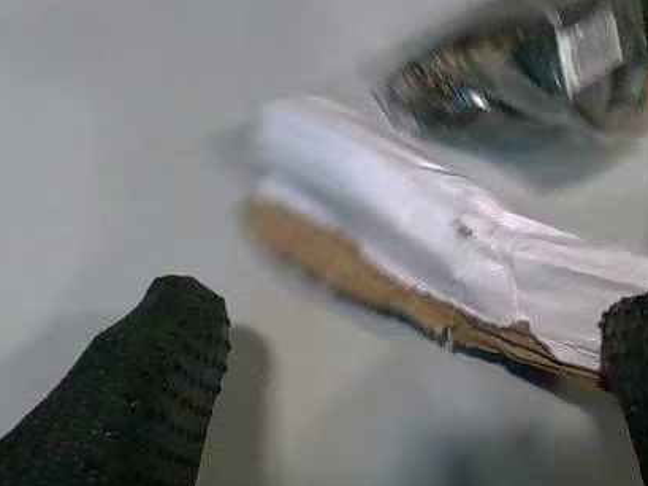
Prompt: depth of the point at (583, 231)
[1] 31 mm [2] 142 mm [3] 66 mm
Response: [2] 142 mm

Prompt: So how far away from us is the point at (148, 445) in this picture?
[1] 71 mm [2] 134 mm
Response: [1] 71 mm

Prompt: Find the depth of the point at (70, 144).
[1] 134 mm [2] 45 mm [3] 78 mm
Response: [1] 134 mm

